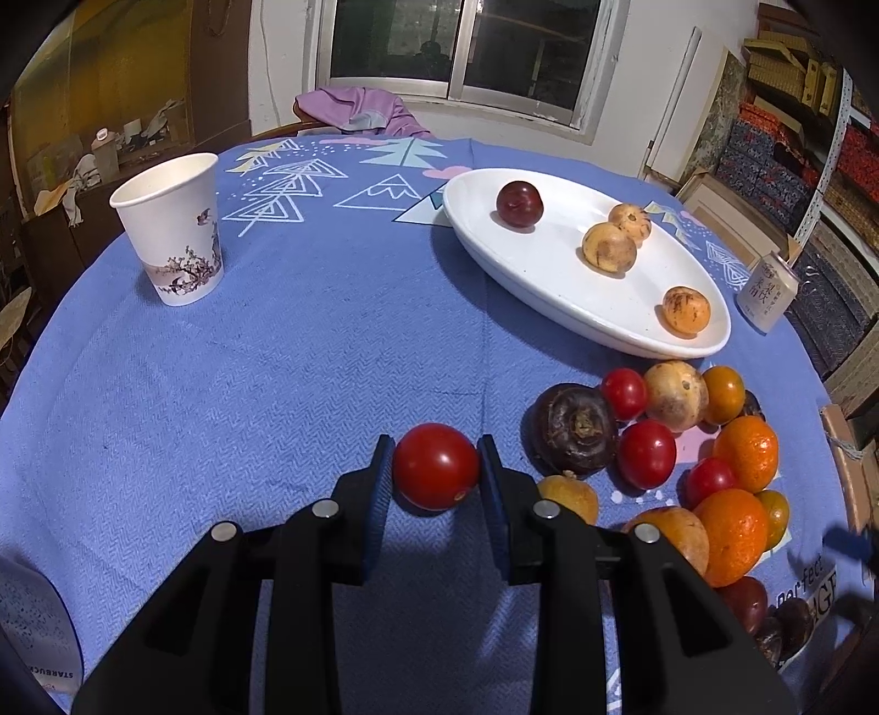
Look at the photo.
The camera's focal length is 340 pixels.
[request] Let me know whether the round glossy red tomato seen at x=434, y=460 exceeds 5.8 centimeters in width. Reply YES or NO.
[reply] NO
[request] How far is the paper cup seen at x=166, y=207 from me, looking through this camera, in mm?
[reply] 122 millimeters
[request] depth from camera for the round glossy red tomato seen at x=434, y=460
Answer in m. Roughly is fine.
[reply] 0.11 meters
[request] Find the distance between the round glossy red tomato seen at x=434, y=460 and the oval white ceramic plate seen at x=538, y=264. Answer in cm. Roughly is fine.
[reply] 18 centimeters
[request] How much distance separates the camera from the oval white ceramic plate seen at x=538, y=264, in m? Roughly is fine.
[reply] 0.23 meters
